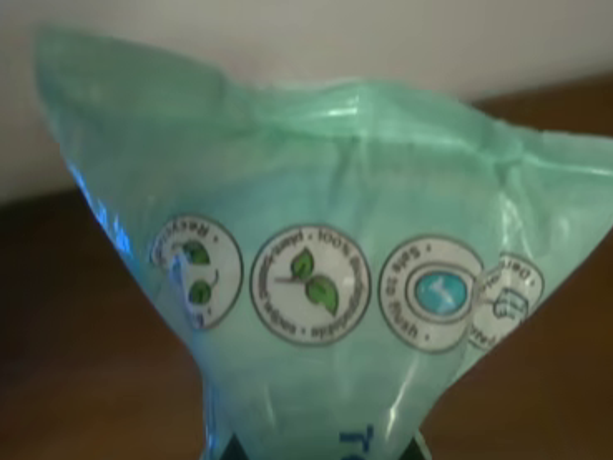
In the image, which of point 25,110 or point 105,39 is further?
point 25,110

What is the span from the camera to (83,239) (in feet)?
0.86

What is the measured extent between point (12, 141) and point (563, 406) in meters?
0.27

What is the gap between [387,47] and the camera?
24.4 cm

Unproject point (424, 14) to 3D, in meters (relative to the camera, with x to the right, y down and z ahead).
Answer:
(0.051, -0.092, 0.228)

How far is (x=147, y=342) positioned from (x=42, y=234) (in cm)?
7.8

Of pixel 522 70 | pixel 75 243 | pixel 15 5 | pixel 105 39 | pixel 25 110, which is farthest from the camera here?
pixel 522 70

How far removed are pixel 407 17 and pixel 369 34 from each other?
1.7 cm

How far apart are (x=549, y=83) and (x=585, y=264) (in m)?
0.10

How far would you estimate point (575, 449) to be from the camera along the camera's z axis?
0.22m

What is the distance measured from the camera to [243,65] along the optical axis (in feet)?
0.77

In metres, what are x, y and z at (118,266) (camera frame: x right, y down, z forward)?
(-0.089, 0.017, 0.258)

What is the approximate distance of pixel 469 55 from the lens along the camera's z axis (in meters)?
0.26

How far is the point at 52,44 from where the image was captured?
0.652 ft

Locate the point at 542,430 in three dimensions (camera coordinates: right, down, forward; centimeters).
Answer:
(9.8, 8.4, 22.1)

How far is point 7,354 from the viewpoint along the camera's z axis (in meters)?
0.25

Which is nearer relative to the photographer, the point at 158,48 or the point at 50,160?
the point at 158,48

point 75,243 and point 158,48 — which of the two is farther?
point 75,243

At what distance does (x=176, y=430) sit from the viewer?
0.760ft

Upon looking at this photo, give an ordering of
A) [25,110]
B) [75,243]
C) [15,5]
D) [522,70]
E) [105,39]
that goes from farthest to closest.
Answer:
[522,70] → [75,243] → [25,110] → [105,39] → [15,5]

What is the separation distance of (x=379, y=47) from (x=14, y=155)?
17.9cm

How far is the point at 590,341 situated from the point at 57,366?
237 millimetres

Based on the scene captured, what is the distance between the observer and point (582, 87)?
280 millimetres
